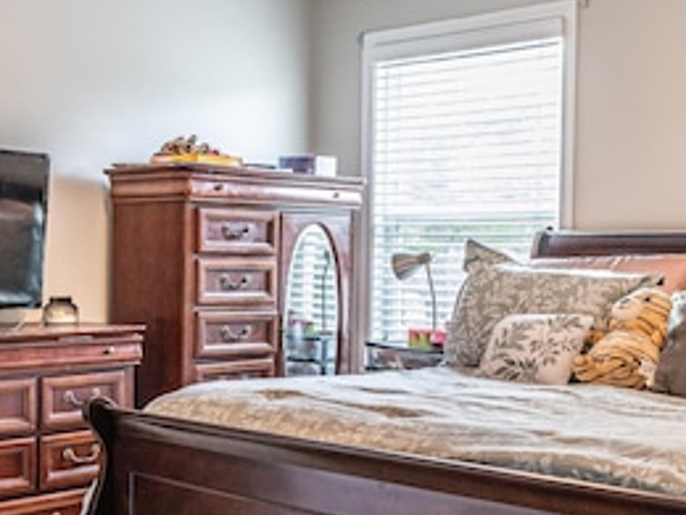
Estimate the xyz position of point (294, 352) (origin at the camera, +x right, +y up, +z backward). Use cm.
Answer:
(-23, -43, -499)

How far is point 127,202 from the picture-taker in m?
4.54

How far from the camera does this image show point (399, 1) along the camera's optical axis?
17.6 ft

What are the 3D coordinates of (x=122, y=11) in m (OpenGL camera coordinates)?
(-0.96, 1.07, -4.72)

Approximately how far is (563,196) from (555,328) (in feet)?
4.17

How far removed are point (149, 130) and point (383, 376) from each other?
6.06 ft

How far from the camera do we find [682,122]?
14.8 feet

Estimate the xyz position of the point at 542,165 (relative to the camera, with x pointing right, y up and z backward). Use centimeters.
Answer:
(86, 40, -494)

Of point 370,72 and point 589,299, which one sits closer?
point 589,299

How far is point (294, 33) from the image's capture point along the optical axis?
5606 mm

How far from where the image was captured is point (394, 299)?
5431 millimetres

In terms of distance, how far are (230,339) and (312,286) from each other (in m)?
0.68

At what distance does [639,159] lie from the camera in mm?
4642

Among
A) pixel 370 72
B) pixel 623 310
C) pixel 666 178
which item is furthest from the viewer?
pixel 370 72

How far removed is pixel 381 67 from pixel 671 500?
3748 millimetres

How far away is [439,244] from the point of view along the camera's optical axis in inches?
208

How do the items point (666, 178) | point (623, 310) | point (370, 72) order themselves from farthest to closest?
1. point (370, 72)
2. point (666, 178)
3. point (623, 310)

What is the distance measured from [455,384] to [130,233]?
1.71 m

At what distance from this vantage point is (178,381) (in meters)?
4.34

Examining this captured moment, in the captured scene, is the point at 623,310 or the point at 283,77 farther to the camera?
the point at 283,77

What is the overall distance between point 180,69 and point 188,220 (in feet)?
3.25

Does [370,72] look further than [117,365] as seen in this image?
Yes

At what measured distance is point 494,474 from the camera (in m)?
2.22
